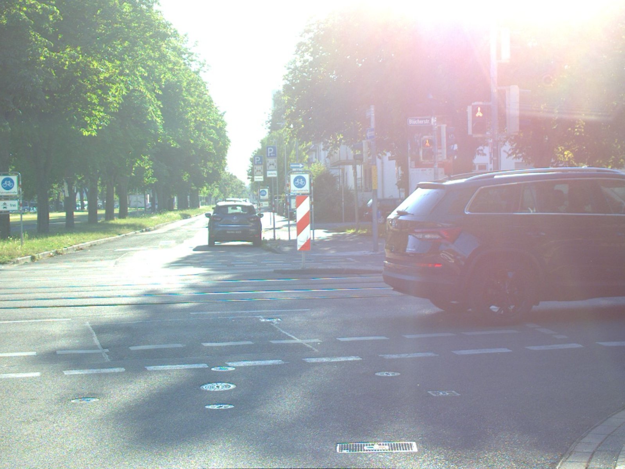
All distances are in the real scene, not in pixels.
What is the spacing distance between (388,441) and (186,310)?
8.49 metres

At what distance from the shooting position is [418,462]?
775cm

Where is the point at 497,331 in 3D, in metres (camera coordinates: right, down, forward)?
(1.95, 1.01, 14.12)

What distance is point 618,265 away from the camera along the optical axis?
14474mm

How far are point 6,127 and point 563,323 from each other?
128ft

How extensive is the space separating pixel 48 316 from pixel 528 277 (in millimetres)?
5915

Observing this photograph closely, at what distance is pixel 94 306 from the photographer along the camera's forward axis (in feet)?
58.2

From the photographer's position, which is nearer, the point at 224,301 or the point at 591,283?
the point at 591,283

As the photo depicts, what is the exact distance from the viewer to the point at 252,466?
25.3ft

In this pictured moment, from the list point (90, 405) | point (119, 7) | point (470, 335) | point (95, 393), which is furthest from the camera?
point (119, 7)

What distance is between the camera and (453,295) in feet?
47.4

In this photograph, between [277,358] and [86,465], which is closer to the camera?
[86,465]

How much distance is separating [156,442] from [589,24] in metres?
25.3

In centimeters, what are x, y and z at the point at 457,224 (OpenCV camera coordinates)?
(154, -11, 1423)

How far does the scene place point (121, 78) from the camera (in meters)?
53.5

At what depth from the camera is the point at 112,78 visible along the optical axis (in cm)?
5380

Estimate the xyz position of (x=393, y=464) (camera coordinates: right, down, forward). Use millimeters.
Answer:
(472, 1326, 7773)

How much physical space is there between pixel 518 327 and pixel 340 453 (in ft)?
20.9

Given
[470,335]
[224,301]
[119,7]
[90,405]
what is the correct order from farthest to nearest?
[119,7], [224,301], [470,335], [90,405]

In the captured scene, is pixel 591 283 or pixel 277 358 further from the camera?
pixel 591 283

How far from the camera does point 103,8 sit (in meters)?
45.9

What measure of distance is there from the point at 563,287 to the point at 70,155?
179 feet

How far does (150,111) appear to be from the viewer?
225 ft
